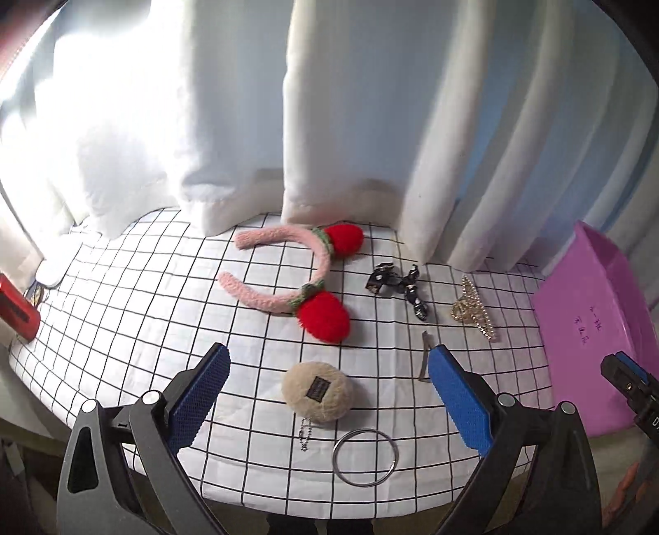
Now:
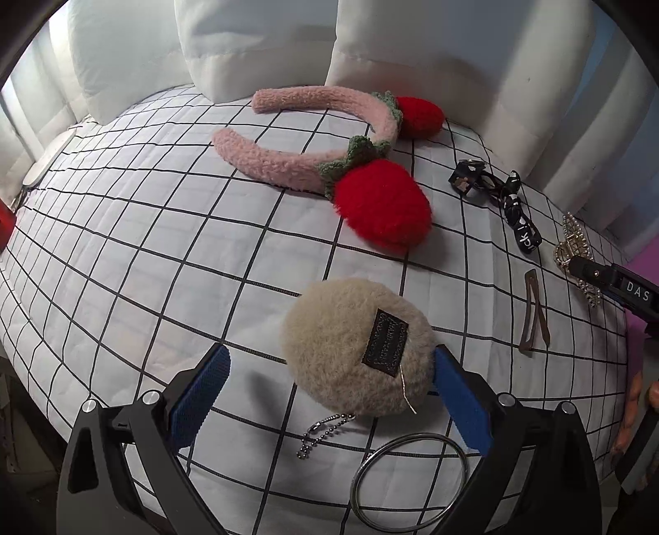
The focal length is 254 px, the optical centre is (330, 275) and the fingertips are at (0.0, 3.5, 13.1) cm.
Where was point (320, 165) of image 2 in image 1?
[288, 302]
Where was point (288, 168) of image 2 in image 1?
[271, 304]
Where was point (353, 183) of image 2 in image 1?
[307, 310]
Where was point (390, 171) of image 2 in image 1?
[326, 300]
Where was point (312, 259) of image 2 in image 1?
[292, 353]
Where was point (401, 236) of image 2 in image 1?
[334, 337]
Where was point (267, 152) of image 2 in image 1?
[258, 295]
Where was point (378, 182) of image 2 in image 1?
[320, 308]
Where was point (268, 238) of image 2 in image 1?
[267, 344]
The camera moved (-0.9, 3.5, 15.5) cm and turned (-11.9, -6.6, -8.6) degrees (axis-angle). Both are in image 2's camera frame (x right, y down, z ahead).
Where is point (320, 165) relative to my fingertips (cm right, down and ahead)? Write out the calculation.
Same point in image 1: (288, 302)
Lens distortion: too large to triangulate
Depth by eye: about 15.3 cm
Right of the camera: about -0.6 cm
Down from the camera: about -7.1 cm
From the fingertips = (right, down, depth) - fingertips = (-0.6, -7.1, 15.3) - (0.0, 3.5, 13.1) = (-0.6, -10.6, 2.2) cm
If I closed now, would that point be between the fingertips? no
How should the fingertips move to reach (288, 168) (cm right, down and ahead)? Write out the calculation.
Same point in image 1: (271, 304)
Lens distortion: too large to triangulate
Depth by eye: about 15.7 cm
Right of the camera: about -2.7 cm
Down from the camera: about -7.1 cm
From the fingertips = (right, down, depth) - fingertips = (-2.7, -7.1, 15.7) - (0.0, 3.5, 13.1) = (-2.7, -10.6, 2.6) cm
If I closed now, would that point be between the fingertips? no
